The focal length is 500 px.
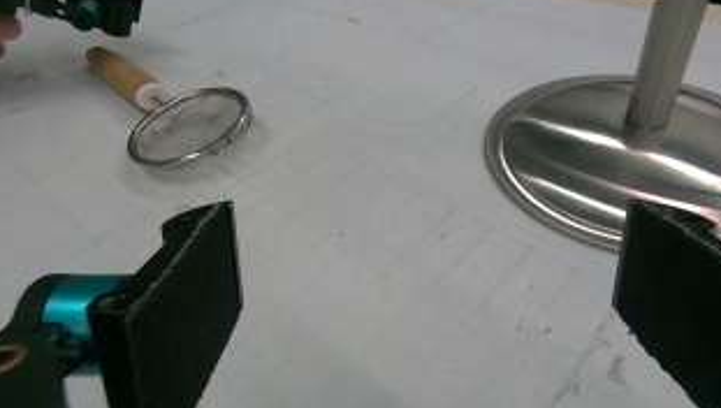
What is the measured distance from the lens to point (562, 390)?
15.6 centimetres

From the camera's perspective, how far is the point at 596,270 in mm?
190

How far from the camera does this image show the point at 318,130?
0.29 m

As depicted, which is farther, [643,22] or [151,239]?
[643,22]

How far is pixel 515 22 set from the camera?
1.217 ft

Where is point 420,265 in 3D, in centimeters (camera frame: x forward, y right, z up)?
(20.3, 2.5, -2.5)

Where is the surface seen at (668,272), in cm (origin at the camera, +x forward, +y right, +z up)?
(8.5, 5.3, -1.2)

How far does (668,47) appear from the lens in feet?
0.69

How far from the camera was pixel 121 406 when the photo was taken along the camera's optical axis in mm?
65

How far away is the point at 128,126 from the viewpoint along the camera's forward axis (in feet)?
1.03

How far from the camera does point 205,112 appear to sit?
1.037ft

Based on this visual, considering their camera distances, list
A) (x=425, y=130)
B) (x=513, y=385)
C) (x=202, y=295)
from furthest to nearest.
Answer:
(x=425, y=130), (x=513, y=385), (x=202, y=295)

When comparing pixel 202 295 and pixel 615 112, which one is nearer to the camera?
pixel 202 295

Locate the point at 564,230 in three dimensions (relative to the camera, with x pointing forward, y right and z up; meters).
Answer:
(0.205, 0.084, -0.011)

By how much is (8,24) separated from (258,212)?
0.23m

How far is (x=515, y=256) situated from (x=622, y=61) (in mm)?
188

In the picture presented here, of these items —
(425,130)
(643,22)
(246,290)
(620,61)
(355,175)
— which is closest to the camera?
(246,290)

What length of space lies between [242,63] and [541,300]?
27.4 centimetres

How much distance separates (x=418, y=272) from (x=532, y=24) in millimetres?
251

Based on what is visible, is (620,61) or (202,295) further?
(620,61)

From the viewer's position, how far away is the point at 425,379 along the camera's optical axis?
0.540 feet

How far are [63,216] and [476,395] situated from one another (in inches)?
8.43

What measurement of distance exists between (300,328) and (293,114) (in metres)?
0.15
